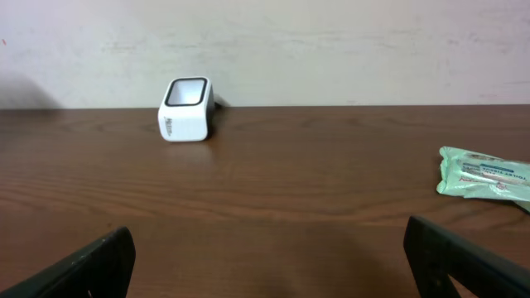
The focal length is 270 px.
the teal pack at (483, 176) separation from fingertips (cm) = 35.1
sideways move to the small white box at (186, 108) (cm) = left by 13.3
gripper advance to level with the small white box at (186, 108) (cm) = 37.6
